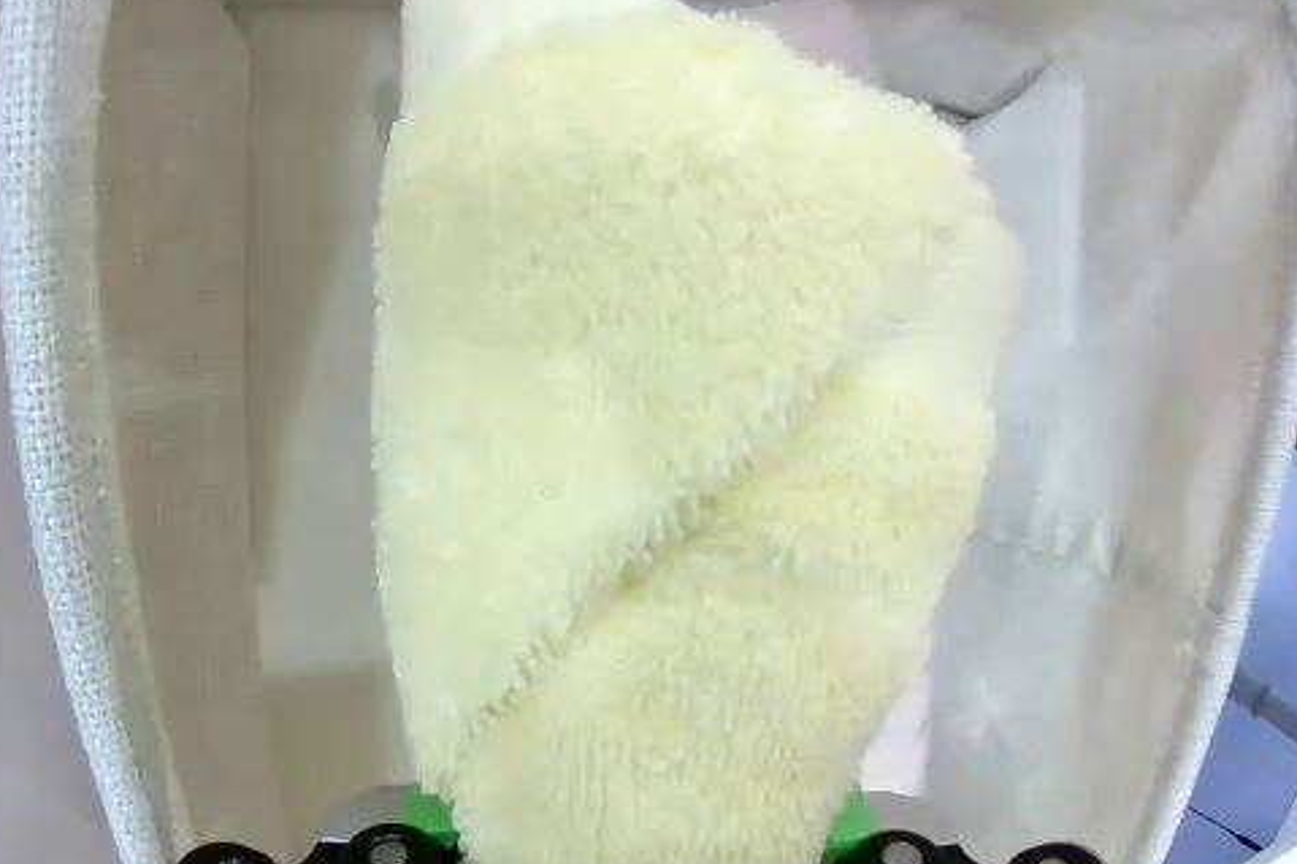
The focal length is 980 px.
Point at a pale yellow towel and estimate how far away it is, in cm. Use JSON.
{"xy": [697, 272], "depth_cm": 9.4}
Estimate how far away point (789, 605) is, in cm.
10.0
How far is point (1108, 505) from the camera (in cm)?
22.5
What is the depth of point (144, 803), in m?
0.110
